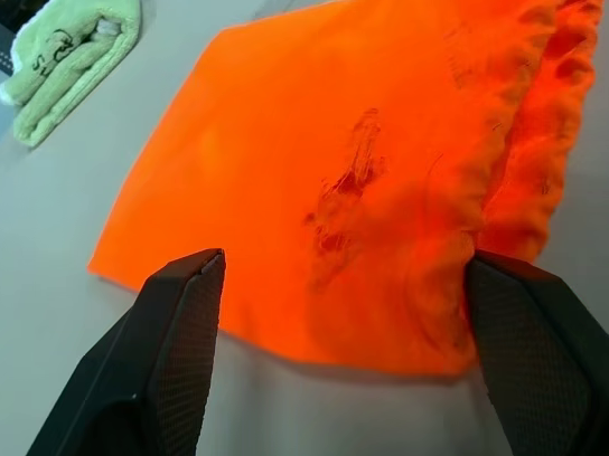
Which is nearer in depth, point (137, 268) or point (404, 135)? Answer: point (404, 135)
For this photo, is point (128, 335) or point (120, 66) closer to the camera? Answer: point (128, 335)
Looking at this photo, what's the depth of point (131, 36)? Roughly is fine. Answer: roughly 373mm
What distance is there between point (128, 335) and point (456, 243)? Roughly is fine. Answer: roughly 66mm
